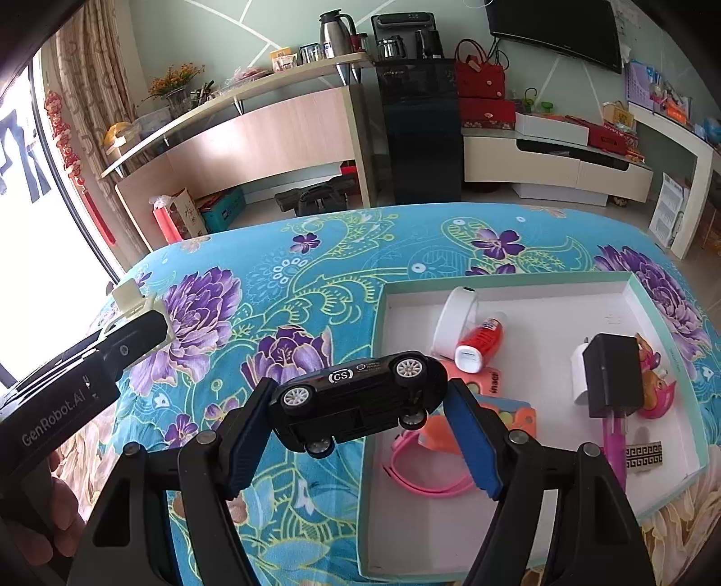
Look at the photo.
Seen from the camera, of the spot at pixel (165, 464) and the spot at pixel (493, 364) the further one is the spot at pixel (493, 364).
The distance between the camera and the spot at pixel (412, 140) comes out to nine hundred ninety-three millimetres.
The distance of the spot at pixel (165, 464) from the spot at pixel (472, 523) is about one hundred sixty-nine millimetres.
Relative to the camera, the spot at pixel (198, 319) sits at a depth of three hundred six millimetres.
